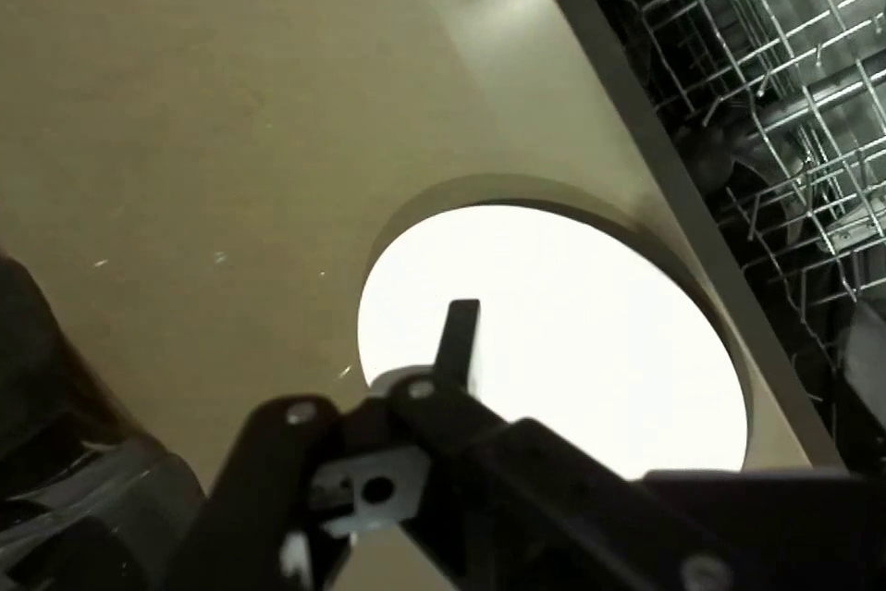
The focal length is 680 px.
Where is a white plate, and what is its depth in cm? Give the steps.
Position in the image: (586, 333)
Edges: (373, 265), (743, 401)
Apparent span = √((743 − 373)² + (401 − 265)²) = 394 px
Actual span ≈ 18.7 cm
Distance = focal length × actual span / apparent span = 680 × 18.7 / 394 = 32.3 cm
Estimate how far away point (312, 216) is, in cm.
36.2
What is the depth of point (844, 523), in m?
0.088
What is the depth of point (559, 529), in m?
0.079
